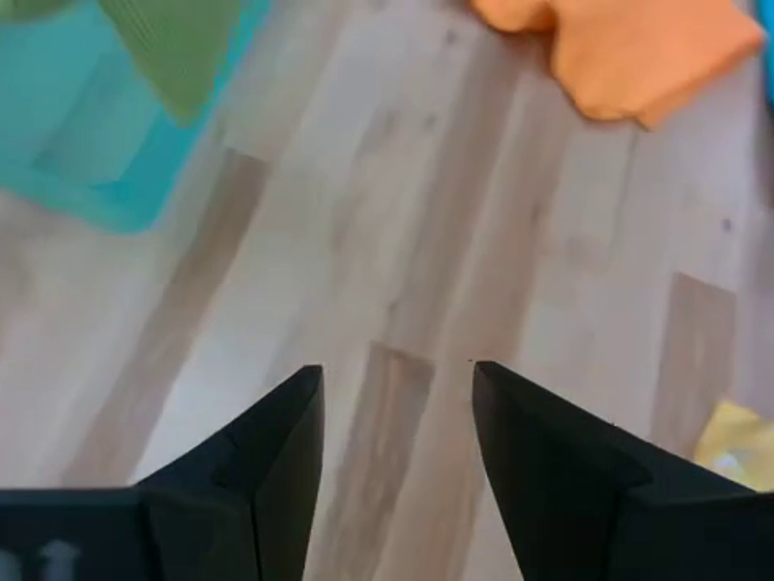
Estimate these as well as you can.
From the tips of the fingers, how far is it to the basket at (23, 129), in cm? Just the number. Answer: 29.8
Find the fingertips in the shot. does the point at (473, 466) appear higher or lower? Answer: lower
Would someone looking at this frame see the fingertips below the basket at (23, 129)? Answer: yes
